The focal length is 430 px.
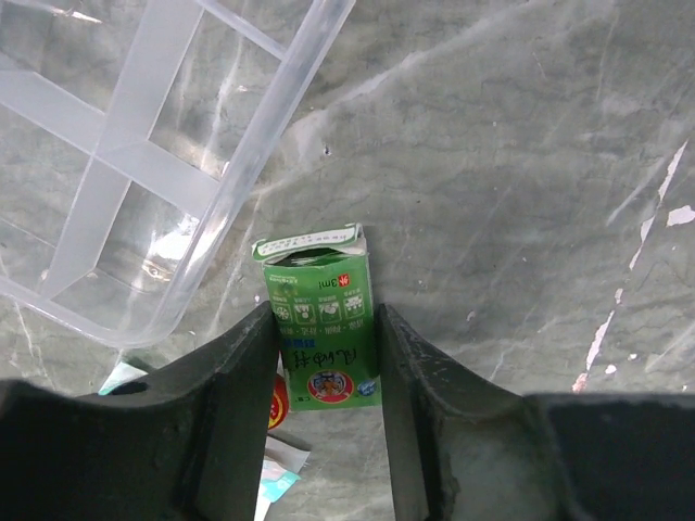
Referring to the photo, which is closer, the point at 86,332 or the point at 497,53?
the point at 497,53

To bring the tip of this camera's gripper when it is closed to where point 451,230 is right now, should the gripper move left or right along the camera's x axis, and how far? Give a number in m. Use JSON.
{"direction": "right", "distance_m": 0.033}

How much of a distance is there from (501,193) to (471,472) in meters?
0.101

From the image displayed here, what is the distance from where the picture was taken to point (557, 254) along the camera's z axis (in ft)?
0.462

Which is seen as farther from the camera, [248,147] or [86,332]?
[86,332]

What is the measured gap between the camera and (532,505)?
36mm

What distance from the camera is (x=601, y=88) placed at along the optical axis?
12.1 centimetres

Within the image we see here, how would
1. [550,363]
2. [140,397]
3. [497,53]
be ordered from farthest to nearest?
[550,363] > [497,53] > [140,397]

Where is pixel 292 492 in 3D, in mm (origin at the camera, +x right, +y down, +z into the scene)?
(-24, 103, 190)

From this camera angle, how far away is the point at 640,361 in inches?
6.14

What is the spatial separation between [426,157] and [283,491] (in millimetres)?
150

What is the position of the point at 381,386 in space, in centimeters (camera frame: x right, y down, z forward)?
(1.1, 3.7, 12.7)

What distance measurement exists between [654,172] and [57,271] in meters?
0.202

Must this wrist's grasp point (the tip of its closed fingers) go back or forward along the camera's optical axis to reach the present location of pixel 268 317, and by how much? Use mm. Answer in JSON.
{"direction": "back", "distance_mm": 23}

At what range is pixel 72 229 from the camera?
0.144 metres

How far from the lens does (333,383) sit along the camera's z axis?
0.140 meters

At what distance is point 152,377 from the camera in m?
0.082

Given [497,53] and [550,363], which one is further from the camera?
[550,363]

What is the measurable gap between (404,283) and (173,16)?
10.7 cm

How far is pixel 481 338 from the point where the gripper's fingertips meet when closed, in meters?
0.049

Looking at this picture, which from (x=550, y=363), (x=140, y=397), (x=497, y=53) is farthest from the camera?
(x=550, y=363)

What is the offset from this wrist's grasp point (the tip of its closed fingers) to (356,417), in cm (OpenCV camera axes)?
(0.3, 4.3, 2.2)

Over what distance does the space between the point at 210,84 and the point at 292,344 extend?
0.083 meters

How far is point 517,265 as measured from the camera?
0.469 feet

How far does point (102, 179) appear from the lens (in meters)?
0.137

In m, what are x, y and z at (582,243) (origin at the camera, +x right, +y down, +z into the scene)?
(0.078, -0.007, 0.139)

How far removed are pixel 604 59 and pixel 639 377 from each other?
4.51 inches
